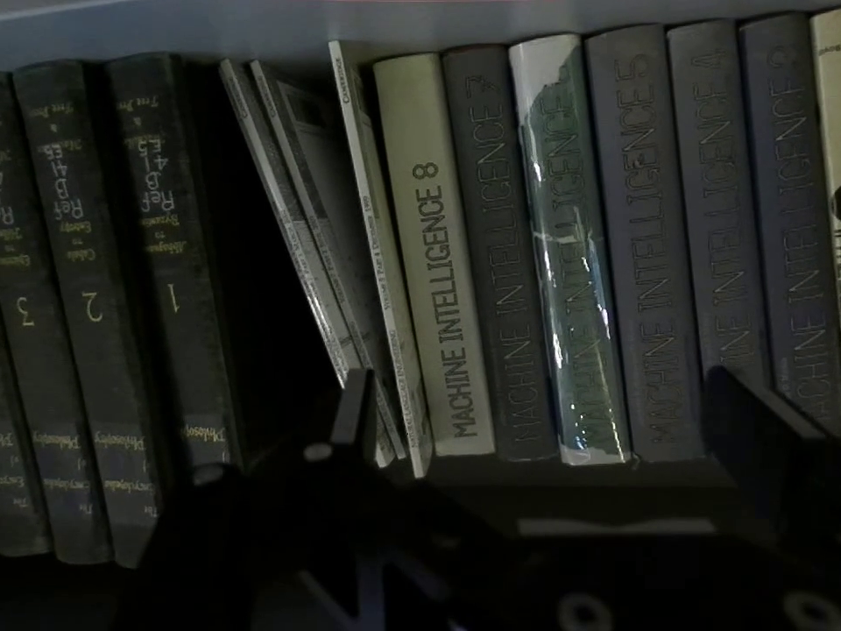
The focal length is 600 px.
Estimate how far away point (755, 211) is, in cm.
34.4
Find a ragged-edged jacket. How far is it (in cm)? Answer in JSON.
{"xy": [568, 255], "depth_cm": 35.4}
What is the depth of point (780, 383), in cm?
35.5
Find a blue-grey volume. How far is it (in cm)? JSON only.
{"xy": [793, 220], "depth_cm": 33.6}
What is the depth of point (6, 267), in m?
0.340
